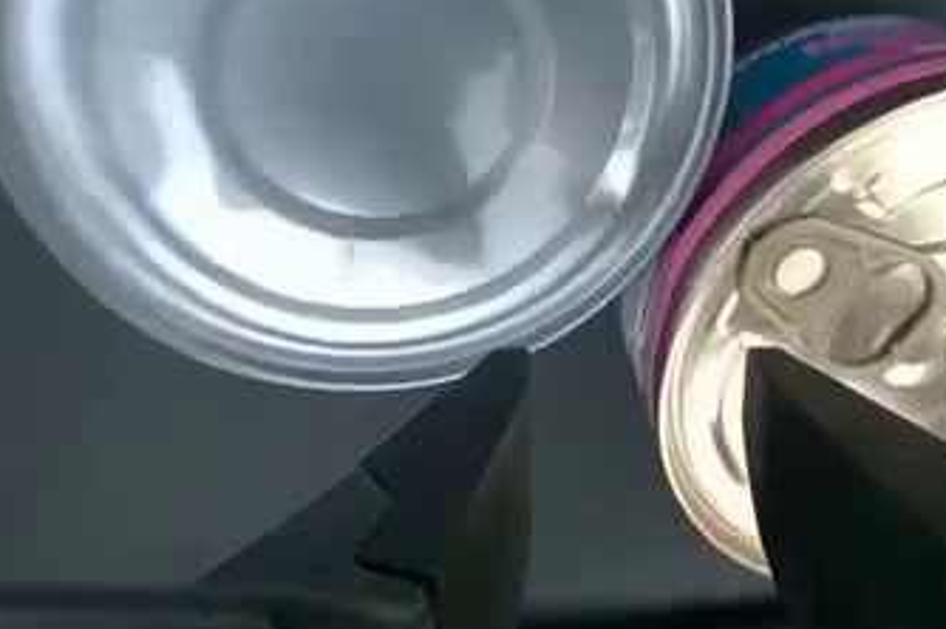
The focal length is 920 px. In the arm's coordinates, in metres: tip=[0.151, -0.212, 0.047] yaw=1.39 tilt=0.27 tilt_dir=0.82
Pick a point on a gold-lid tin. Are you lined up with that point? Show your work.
Gold-lid tin: at (938, 327)
Going straight down, the gripper lands at: (589, 321)
Offset right in the picture: about 0.046 m
Offset up in the picture: about -0.001 m
Picture right, in the arm's axes = (cos(yaw), sin(yaw)) = (cos(1.39), sin(1.39)) = (0.180, 0.984)
Picture up, in the arm's axes = (-sin(yaw), cos(yaw)) = (-0.984, 0.180)
Move = offset right * picture right + offset up * picture up = 0.046 * (0.180, 0.984) + (-0.001) * (-0.984, 0.180) = (0.009, 0.045) m
Goal = tip + move = (0.151, -0.212) + (0.009, 0.045) = (0.160, -0.167) m
Distance to move = sqrt(0.009^2 + 0.045^2) = 0.046 m
Lined up (within 0.02 m)? 0.046 >= 0.02, so no
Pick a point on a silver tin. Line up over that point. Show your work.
Silver tin: at (344, 38)
Going straight down, the gripper lands at: (589, 321)
Offset right in the picture: about -0.028 m
Offset up in the picture: about 0.041 m
Picture right, in the arm's axes = (cos(yaw), sin(yaw)) = (cos(1.39), sin(1.39)) = (0.180, 0.984)
Picture up, in the arm's axes = (-sin(yaw), cos(yaw)) = (-0.984, 0.180)
Move = offset right * picture right + offset up * picture up = -0.028 * (0.180, 0.984) + 0.041 * (-0.984, 0.180) = (-0.045, -0.020) m
Goal = tip + move = (0.151, -0.212) + (-0.045, -0.020) = (0.106, -0.232) m
Distance to move = sqrt((-0.045)^2 + (-0.020)^2) = 0.049 m
Lined up to begin with (within 0.02 m)? 0.049 >= 0.02, so no
